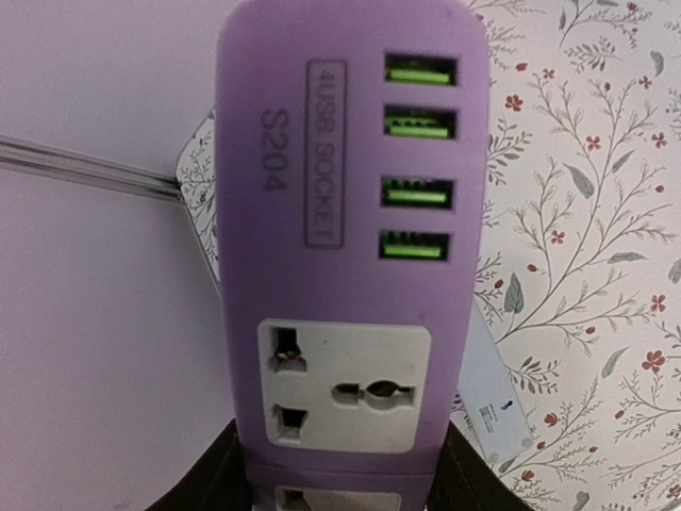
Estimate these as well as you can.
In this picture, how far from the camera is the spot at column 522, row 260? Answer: Roughly 27.1 centimeters
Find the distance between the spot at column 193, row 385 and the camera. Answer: Roughly 37.8 centimeters
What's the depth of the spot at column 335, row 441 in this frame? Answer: Roughly 7.5 centimeters
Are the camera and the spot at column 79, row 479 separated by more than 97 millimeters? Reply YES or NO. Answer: YES
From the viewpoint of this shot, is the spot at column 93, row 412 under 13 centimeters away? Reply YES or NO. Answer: NO
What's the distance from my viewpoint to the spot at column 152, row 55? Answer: Roughly 38.3 centimeters
